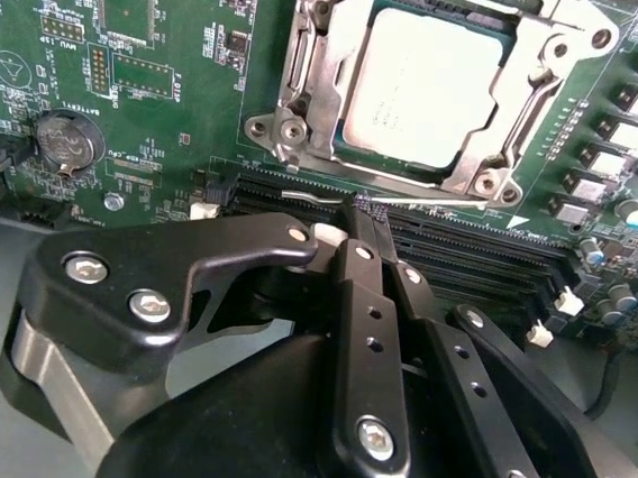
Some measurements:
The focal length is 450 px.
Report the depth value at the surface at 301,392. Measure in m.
Around 0.077 m.

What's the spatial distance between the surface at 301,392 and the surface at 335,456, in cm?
Around 1.6 cm.

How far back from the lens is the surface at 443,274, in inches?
Around 7.3 in.

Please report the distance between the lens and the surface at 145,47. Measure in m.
Around 0.143 m.

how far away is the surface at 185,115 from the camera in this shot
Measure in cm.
Around 15.6 cm.

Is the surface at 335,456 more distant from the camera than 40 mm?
Yes.

